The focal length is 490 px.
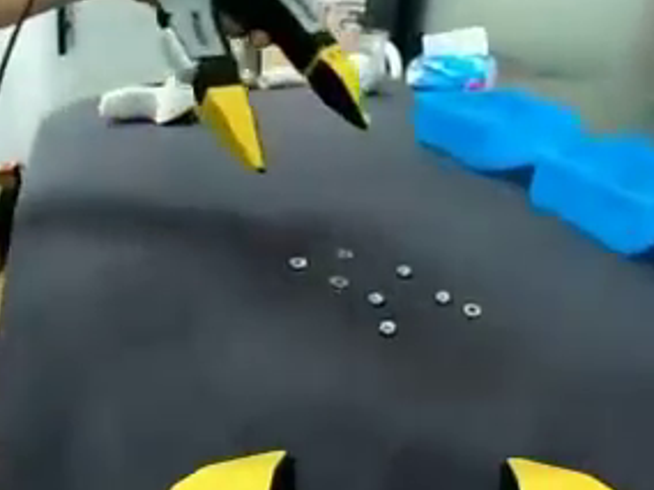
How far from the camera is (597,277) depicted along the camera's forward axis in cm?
29.4

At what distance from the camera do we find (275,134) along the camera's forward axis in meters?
0.517

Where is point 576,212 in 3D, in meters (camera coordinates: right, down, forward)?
(0.198, -0.025, 0.351)

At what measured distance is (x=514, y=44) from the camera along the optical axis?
2.323ft

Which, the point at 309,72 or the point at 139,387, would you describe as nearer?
the point at 139,387

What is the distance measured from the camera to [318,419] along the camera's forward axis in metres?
0.196

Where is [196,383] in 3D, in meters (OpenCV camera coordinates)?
(-0.060, 0.062, 0.211)

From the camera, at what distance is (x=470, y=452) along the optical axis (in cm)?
18.0

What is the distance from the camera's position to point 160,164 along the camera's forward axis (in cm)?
43.2

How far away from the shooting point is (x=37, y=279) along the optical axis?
270mm

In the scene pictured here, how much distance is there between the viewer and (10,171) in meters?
1.555

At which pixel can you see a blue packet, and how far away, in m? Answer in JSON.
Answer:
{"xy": [424, 67], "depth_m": 0.742}

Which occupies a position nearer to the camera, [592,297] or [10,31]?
[592,297]

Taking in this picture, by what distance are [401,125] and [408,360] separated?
1.329ft

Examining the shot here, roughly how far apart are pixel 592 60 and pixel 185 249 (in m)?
0.605

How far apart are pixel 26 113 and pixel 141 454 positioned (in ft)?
5.941

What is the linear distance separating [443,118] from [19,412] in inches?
17.25

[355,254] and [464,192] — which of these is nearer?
[355,254]

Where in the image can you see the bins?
(625, 189)
